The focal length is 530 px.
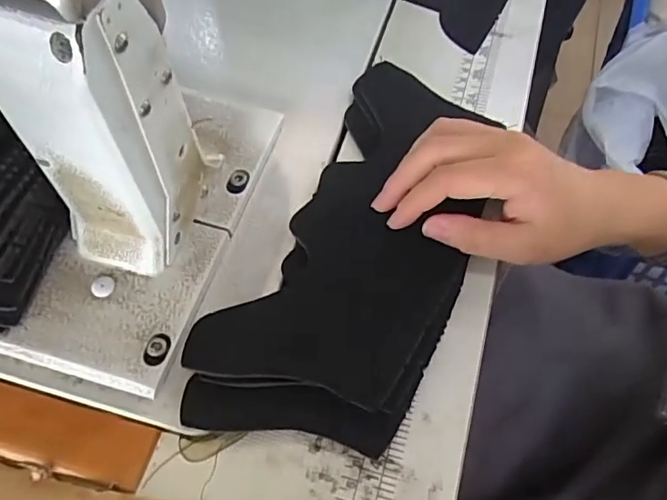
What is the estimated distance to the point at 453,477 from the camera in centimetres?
25.1

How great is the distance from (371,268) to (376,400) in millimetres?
73

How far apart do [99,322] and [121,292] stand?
0.062 feet

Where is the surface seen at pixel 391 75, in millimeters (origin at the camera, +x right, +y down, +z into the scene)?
(41, -122, 366)

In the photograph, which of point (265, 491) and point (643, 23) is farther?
point (643, 23)

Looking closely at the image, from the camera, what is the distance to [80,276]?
0.300 metres

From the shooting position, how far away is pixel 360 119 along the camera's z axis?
1.169ft

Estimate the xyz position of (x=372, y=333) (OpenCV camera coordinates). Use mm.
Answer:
(21, 44, 279)

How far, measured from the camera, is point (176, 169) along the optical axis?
279 mm

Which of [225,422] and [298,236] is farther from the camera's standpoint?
[298,236]

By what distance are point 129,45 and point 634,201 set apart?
275mm

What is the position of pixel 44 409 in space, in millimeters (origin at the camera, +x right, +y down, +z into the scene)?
(-148, 82, 280)

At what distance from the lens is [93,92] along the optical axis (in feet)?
0.652

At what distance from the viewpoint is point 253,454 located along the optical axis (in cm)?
26.7

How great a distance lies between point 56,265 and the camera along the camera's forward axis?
0.302 m

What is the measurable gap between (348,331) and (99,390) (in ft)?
0.429

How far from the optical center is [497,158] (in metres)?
0.272

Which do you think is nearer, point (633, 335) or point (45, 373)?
point (45, 373)

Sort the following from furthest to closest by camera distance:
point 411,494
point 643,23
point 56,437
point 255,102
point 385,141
point 643,23, point 255,102, point 385,141, point 56,437, point 411,494

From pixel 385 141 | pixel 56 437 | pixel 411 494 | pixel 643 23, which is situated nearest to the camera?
pixel 411 494

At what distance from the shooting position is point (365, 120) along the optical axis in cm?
35.1

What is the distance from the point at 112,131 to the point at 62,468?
6.64 inches

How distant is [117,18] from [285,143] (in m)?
0.167
